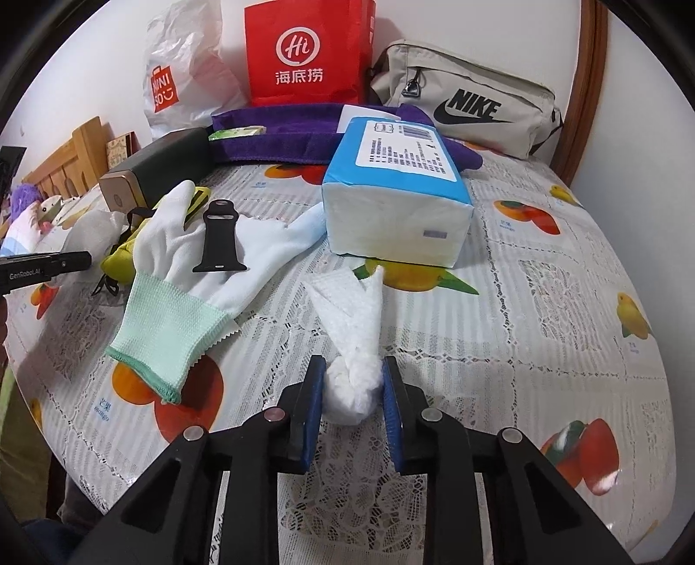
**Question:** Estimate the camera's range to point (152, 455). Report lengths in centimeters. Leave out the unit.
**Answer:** 9

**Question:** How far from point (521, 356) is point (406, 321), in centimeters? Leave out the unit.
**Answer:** 7

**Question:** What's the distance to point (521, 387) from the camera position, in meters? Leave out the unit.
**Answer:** 0.12

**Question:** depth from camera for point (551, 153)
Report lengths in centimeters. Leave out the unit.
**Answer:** 47

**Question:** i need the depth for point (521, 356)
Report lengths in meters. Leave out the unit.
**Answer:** 0.13

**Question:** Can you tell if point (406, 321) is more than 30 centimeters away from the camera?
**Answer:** nope

